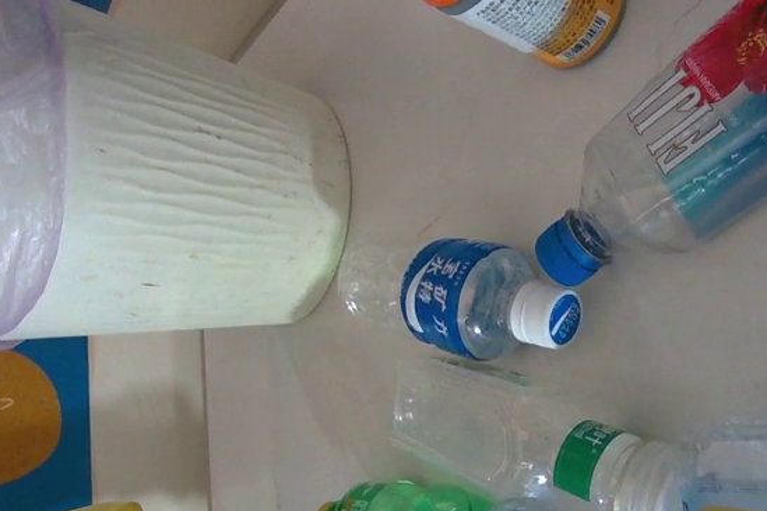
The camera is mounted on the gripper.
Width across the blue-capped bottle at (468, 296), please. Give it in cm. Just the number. 5.9
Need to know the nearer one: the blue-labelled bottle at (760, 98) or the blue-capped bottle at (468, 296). blue-labelled bottle
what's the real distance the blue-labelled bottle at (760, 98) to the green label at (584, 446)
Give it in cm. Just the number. 14.5
